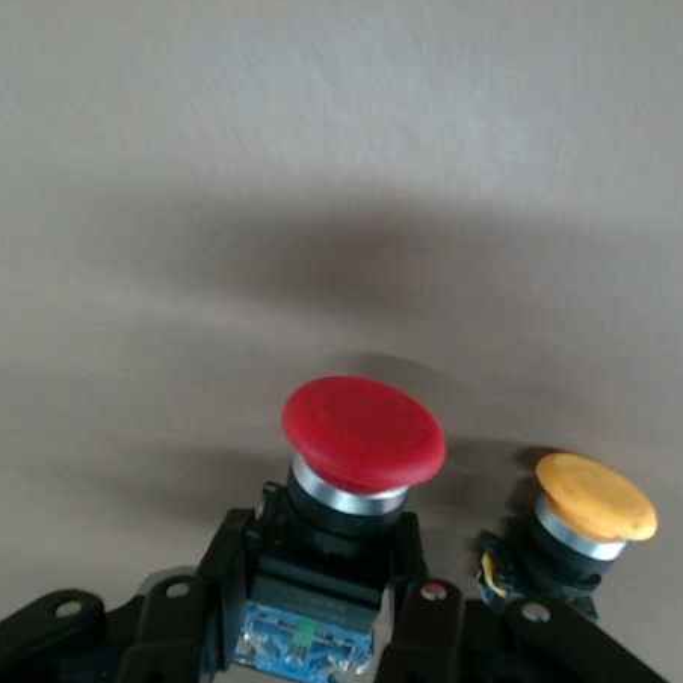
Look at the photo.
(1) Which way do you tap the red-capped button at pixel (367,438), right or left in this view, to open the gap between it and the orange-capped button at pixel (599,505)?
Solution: left
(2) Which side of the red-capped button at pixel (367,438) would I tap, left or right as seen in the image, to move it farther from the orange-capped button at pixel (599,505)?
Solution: right
